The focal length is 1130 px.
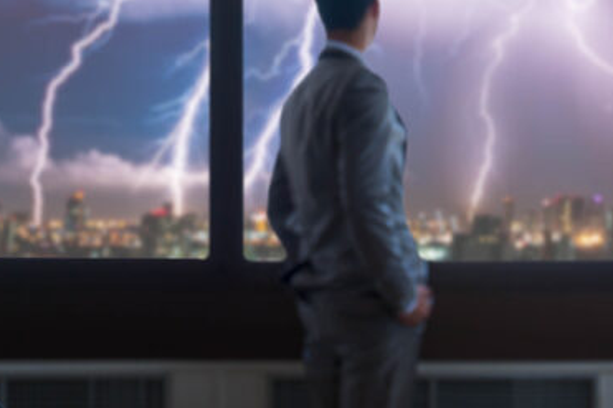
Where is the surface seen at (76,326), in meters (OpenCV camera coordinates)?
(-0.64, 0.34, 3.25)

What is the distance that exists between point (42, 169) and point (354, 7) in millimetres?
1253

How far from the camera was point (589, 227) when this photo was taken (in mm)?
3182

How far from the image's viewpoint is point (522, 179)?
3181 mm

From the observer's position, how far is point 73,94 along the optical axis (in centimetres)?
332

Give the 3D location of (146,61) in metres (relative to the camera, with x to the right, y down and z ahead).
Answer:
(-0.46, -0.41, 3.31)

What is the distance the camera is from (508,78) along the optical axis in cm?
319

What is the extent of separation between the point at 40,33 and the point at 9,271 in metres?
0.69

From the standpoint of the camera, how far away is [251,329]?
126 inches

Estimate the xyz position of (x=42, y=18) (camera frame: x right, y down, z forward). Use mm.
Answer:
(-752, -530, 3331)

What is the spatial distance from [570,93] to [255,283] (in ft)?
3.43

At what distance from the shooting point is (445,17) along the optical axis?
10.5ft

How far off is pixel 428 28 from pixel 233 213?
0.77 m

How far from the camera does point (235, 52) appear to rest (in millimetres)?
3281

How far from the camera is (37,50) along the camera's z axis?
3334 millimetres

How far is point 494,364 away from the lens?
3.08m

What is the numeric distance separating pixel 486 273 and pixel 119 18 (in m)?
1.28

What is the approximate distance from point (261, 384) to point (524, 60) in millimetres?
1170
